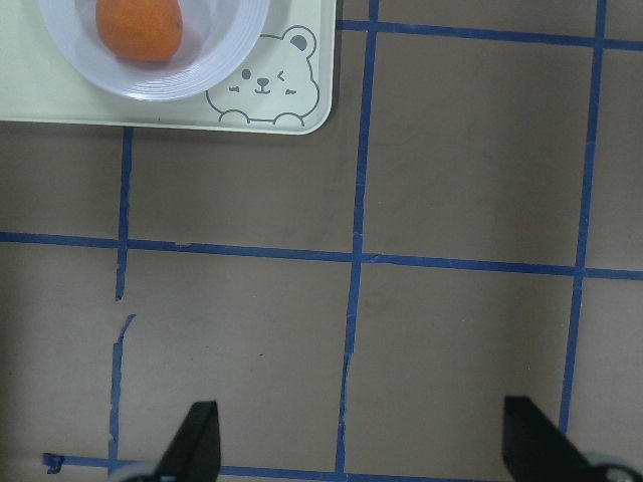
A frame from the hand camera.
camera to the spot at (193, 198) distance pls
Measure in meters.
roughly 0.484 m
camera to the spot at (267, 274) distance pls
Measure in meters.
roughly 0.492 m
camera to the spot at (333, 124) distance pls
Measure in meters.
roughly 0.484 m
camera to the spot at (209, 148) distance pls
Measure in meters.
roughly 0.484 m
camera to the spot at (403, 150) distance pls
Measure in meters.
roughly 0.487 m
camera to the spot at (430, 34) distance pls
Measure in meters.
roughly 0.478 m
